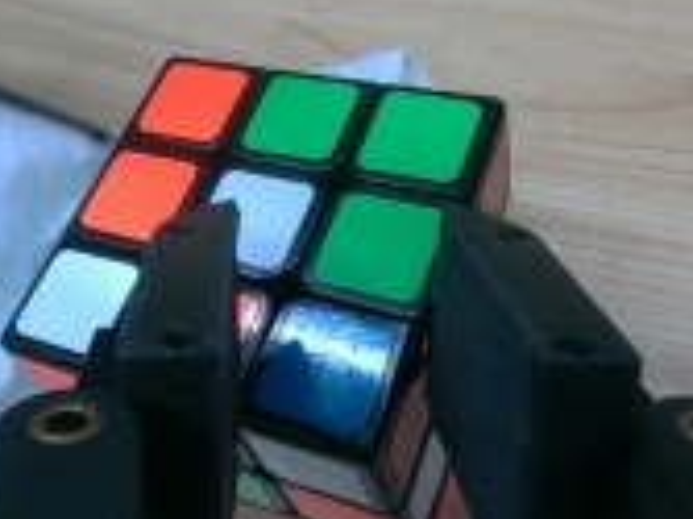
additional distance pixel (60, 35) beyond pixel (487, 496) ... 16 cm
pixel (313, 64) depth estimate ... 22 cm
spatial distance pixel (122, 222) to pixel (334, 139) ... 3 cm
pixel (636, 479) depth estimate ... 7 cm
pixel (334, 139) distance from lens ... 11 cm
